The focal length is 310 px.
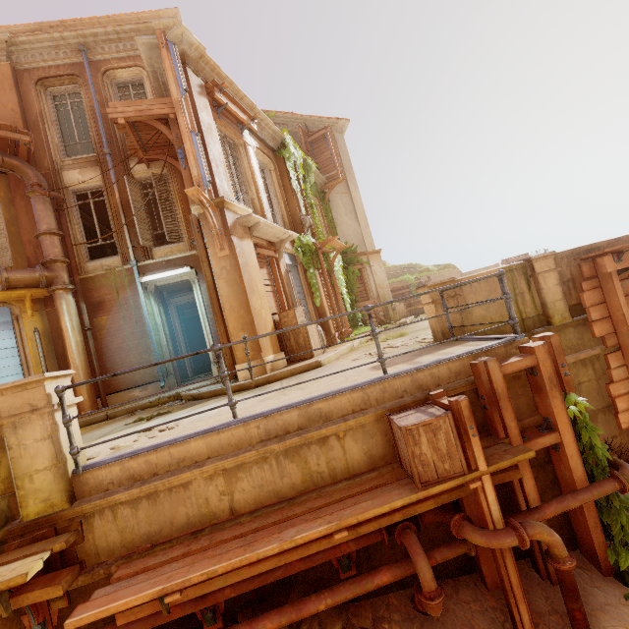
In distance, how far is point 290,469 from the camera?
12.4ft

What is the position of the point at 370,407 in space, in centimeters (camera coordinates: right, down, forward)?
(72, 120, 406)

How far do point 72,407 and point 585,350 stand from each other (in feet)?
29.6

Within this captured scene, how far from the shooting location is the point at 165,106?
902 cm

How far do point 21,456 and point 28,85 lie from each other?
14.0 m

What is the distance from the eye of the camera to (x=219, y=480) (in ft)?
12.0

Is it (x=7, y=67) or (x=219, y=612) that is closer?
(x=219, y=612)

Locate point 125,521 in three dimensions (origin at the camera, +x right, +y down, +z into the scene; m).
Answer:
(-2.11, 2.30, 3.50)

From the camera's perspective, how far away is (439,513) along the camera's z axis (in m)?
3.71

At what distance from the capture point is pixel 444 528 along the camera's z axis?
395cm

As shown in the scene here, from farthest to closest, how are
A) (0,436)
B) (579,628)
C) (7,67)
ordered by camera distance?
(7,67), (0,436), (579,628)

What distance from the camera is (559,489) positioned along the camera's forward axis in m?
4.19

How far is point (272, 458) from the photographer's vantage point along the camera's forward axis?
3.76 meters

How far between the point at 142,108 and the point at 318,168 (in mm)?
9848

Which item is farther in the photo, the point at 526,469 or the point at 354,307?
the point at 354,307

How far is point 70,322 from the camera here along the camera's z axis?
9789 millimetres

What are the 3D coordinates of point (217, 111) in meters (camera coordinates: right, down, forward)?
(-2.95, -6.19, 9.59)

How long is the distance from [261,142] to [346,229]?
7.83 m

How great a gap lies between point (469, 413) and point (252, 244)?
7109 mm

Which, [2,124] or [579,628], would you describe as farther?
[2,124]

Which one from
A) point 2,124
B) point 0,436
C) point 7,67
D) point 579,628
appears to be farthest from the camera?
point 7,67

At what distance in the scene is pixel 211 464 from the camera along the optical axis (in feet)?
11.9

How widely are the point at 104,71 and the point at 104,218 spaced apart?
19.5 feet
